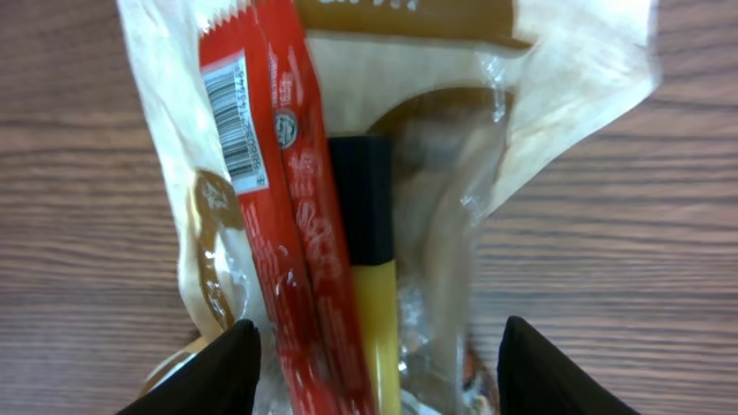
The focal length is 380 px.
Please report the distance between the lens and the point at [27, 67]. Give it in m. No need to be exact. About 0.14 m
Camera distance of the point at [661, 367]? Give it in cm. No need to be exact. About 14 cm
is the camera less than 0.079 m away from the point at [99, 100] No
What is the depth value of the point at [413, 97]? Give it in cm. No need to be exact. About 13 cm
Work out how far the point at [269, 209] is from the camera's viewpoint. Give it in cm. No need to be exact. About 9 cm
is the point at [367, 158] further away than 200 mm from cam No
